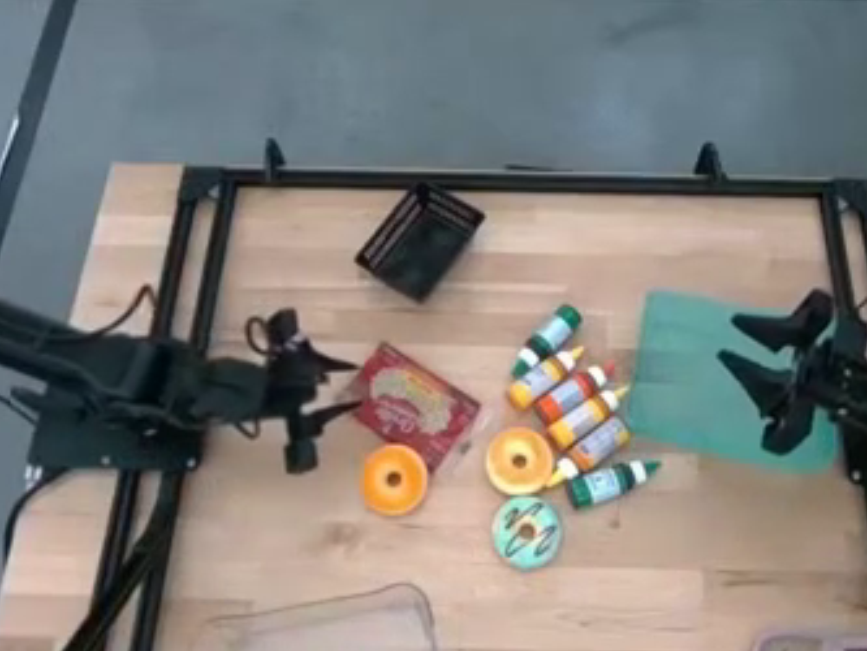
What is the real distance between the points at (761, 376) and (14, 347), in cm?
72.4
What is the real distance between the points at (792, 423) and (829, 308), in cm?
15.7
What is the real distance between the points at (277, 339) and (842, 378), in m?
0.595
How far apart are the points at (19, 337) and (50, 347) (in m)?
0.028
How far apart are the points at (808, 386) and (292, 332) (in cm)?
55.2
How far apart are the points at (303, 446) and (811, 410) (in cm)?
52.7
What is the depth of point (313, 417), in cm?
92.5
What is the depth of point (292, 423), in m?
0.926
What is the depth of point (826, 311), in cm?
86.9
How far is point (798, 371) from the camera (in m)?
0.851
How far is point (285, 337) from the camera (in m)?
0.924
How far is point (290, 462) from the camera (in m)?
0.913
